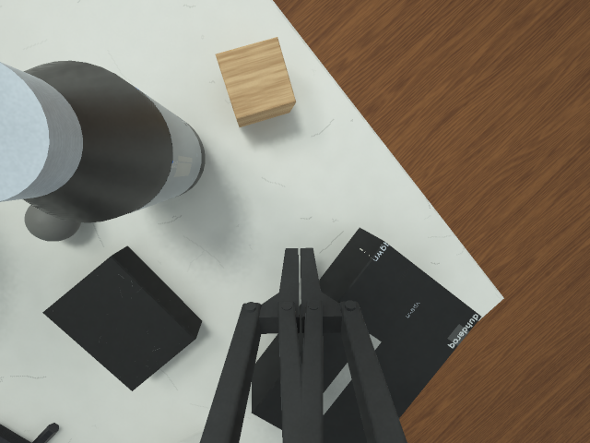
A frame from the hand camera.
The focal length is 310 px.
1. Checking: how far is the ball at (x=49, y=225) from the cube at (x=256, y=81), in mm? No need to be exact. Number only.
137
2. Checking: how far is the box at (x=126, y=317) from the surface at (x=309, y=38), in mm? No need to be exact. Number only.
994
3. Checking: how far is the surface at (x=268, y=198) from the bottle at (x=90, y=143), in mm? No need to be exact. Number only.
131
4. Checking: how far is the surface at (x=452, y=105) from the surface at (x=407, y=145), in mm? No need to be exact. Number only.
200
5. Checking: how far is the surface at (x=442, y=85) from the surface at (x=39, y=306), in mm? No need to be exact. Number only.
1164
